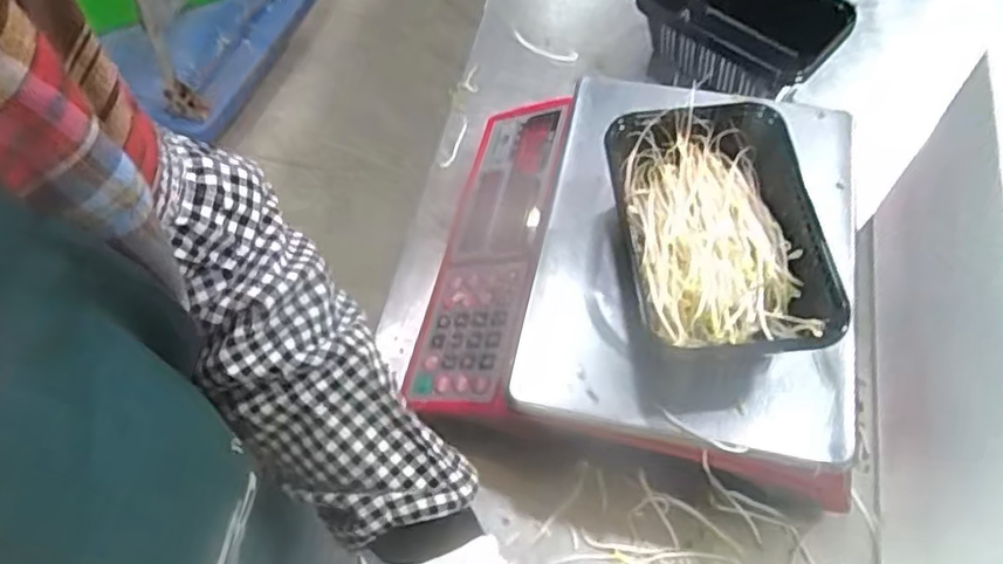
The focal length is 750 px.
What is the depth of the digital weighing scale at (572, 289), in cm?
57.9
